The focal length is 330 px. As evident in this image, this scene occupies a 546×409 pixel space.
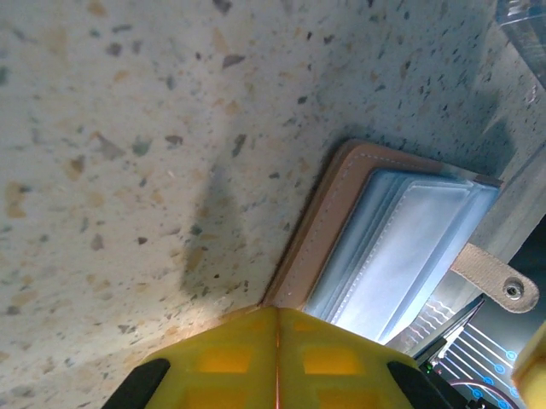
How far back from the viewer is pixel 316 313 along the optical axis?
0.099 m

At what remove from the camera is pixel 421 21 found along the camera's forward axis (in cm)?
7.3

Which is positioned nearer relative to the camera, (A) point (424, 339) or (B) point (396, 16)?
(B) point (396, 16)

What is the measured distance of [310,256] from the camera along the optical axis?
0.087 meters

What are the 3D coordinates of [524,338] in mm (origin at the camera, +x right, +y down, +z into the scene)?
(461, 247, 603)

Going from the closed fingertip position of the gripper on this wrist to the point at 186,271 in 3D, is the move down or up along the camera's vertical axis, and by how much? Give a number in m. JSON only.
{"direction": "up", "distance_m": 0.021}

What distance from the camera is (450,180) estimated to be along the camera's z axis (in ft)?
0.377

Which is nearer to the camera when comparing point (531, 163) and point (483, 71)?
point (483, 71)

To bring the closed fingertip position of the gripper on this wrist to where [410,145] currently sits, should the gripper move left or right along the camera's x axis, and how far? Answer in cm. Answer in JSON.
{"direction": "right", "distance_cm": 4.1}

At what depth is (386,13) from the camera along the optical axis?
2.53 inches

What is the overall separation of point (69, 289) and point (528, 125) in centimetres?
21.8

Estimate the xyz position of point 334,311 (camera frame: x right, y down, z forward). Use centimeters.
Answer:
(1.9, 3.3, 10.3)

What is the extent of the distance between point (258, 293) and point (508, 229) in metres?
0.363

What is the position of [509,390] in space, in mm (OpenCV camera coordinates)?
(442, 349, 615)

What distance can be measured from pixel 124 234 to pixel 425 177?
3.23 inches

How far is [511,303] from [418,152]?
0.137m

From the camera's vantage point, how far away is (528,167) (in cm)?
23.8

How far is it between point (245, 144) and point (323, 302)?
0.194ft

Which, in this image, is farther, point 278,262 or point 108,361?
point 278,262

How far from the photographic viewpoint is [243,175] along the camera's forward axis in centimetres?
6.3

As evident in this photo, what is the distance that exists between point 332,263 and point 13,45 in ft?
0.262

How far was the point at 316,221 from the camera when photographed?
3.21 inches

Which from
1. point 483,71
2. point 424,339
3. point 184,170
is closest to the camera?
point 184,170

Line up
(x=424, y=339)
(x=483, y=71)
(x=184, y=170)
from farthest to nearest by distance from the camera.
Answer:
(x=424, y=339)
(x=483, y=71)
(x=184, y=170)

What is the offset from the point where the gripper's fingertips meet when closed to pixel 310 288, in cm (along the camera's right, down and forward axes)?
(0.9, -1.0, 0.2)

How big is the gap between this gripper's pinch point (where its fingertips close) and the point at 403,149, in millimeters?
63

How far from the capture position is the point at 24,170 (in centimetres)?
3.9
